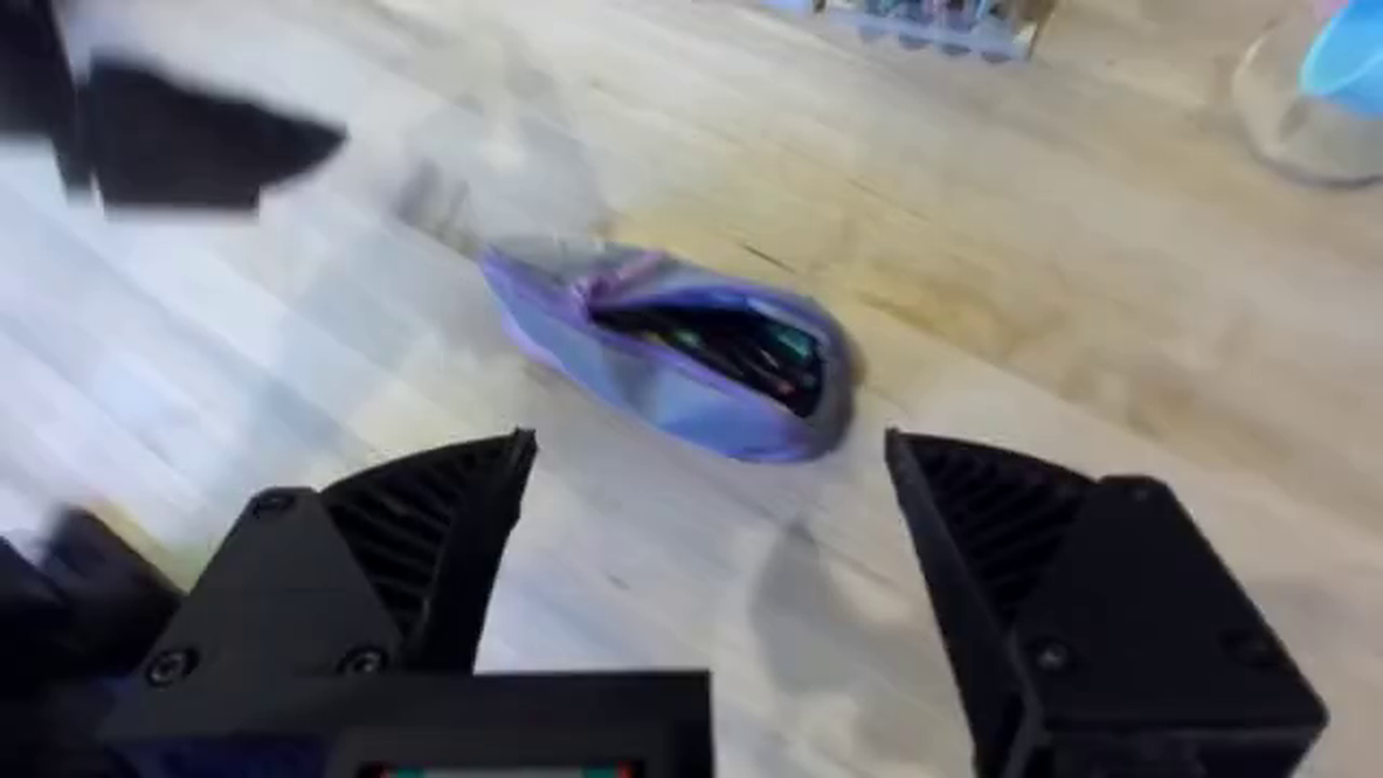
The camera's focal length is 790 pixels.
1. will need to grip the bag at pixel column 703, row 349, how wide is it
[cm]
The bag at pixel column 703, row 349 is approximately 8.5 centimetres in width.
2. what length is the bag at pixel column 703, row 349
[cm]
The real-world length of the bag at pixel column 703, row 349 comes to approximately 20.7 centimetres.
3. Estimate the distance from the camera to the bag at pixel column 703, row 349. [cm]
The z-distance from the camera to the bag at pixel column 703, row 349 is 40.3 centimetres.
